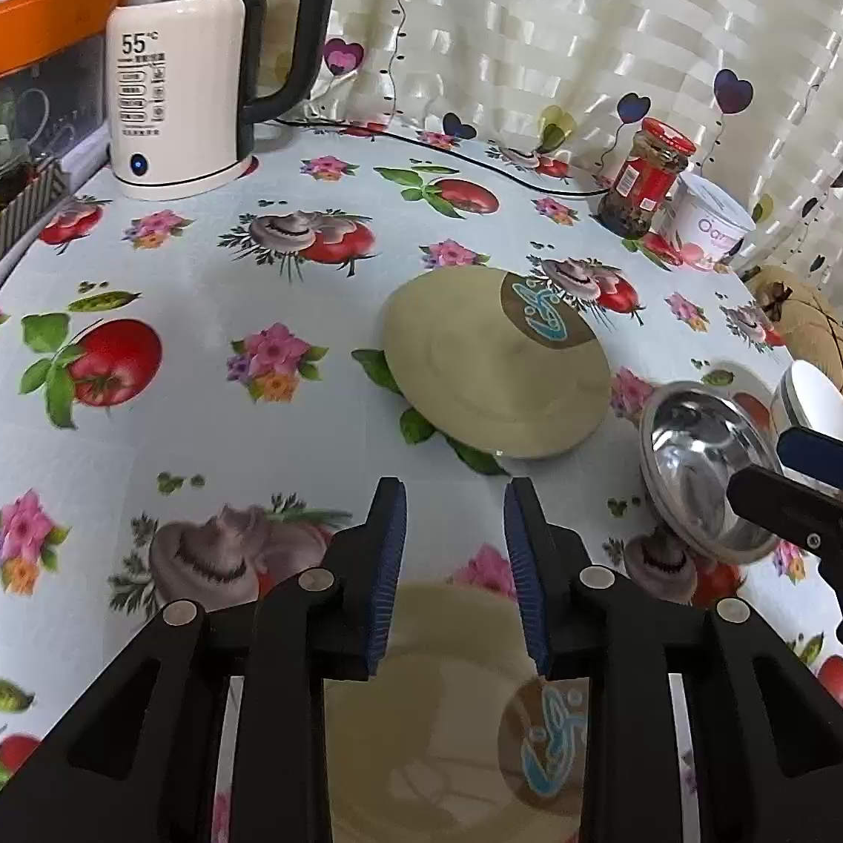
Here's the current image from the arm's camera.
To reach the tan plate at (492, 359), the kettle at (184, 31) would have to move horizontally in the image, toward the right.
For horizontal centring in the image, the steel bowl at (695, 436) has to move to the left.
Considering only the image's vertical axis, the way the kettle at (184, 31) lies from the steel bowl at (695, 436) is up.
In image terms, the vertical direction the kettle at (184, 31) must move to reach the tan plate at (492, 359) is down.
